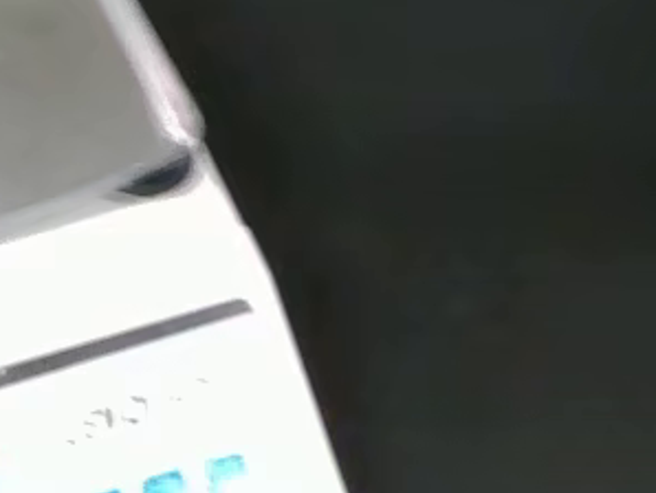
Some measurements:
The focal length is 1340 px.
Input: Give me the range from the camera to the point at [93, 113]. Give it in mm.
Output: around 378 millimeters
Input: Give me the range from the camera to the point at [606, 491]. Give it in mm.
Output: around 380 millimeters
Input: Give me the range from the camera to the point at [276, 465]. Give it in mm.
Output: around 351 millimeters
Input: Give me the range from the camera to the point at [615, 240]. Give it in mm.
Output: around 437 millimeters
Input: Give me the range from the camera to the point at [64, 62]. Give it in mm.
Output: around 389 millimeters
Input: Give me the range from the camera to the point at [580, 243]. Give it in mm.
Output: around 436 millimeters
